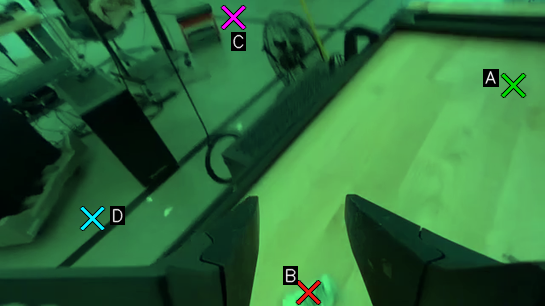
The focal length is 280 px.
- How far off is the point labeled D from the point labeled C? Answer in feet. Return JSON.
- {"estimate_ft": 9.3}
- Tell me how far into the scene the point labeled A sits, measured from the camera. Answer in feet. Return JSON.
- {"estimate_ft": 1.3}
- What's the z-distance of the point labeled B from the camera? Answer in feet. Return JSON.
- {"estimate_ft": 0.9}
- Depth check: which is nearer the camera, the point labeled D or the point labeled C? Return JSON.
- {"estimate": "point labeled D"}
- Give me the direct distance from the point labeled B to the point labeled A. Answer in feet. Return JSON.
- {"estimate_ft": 1.4}
